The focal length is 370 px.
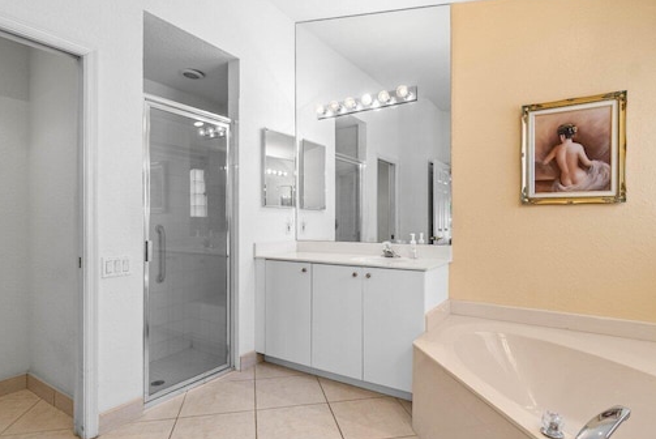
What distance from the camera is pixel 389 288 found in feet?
7.67

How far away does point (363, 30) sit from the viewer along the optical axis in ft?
9.93

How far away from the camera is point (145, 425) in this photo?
2.03 metres

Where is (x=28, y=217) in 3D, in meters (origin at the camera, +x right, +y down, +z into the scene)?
(-2.04, -0.01, 2.55)

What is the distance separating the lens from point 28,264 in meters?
2.54

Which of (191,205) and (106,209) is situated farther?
(191,205)

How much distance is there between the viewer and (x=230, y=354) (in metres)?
2.77

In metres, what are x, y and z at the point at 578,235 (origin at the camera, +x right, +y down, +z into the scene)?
(1.64, 0.11, 2.43)

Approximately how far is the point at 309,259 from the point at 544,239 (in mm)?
1607

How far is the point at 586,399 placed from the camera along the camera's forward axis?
6.31 ft

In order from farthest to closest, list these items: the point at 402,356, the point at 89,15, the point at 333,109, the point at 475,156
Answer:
the point at 333,109, the point at 475,156, the point at 402,356, the point at 89,15

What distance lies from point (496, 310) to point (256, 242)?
1.82 meters

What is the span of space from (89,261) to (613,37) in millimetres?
3332

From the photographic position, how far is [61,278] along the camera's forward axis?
2.30 m

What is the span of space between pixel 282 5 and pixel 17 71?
192 centimetres

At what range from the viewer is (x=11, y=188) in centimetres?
248

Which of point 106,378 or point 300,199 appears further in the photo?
point 300,199

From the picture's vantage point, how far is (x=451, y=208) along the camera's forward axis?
9.02ft

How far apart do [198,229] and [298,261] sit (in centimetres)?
74

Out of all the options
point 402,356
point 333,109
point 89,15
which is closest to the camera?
point 89,15

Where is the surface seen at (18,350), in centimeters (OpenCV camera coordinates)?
(-205, 87, 247)

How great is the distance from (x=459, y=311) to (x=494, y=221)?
2.28 ft

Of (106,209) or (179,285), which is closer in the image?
(106,209)
